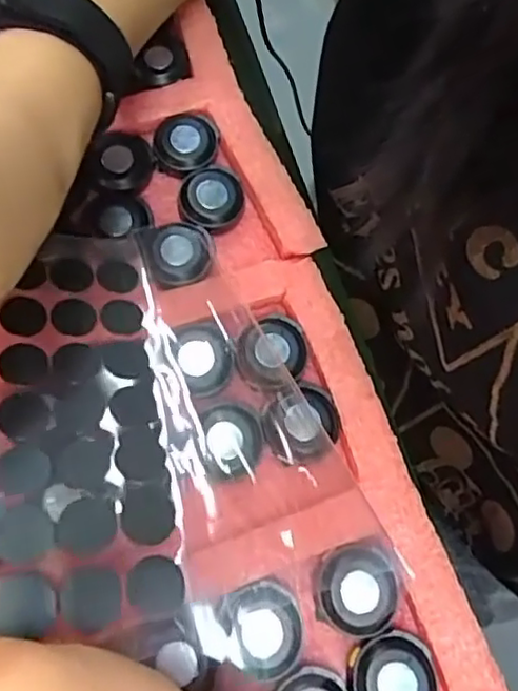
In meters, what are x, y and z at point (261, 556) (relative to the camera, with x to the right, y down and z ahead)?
(0.000, 0.073, 0.255)

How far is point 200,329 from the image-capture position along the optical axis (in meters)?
0.272

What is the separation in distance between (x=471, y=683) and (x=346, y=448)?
8.5cm

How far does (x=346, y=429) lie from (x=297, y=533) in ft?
0.140

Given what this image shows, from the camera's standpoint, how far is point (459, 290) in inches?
9.63

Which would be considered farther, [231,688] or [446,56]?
[231,688]

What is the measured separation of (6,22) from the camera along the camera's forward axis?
0.192m

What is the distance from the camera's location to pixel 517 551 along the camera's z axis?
0.318 meters

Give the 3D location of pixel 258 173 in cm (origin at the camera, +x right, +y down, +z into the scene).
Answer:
(-0.1, -8.0, 29.0)

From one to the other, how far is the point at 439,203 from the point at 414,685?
0.531ft

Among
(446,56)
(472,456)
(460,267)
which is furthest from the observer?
(472,456)

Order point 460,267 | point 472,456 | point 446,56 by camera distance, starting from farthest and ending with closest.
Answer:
point 472,456, point 460,267, point 446,56

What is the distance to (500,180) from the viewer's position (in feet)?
0.663

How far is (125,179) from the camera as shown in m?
0.284

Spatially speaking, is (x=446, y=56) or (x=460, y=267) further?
(x=460, y=267)

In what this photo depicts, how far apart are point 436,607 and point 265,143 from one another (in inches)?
7.78

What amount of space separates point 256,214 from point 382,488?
0.416 ft

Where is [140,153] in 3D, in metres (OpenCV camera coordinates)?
(-0.054, -0.089, 0.289)

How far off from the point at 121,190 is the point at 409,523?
0.580 feet

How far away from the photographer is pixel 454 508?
0.353 meters

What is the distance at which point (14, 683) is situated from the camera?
127 mm

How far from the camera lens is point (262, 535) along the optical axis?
0.843 feet

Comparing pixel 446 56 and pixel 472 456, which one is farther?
pixel 472 456
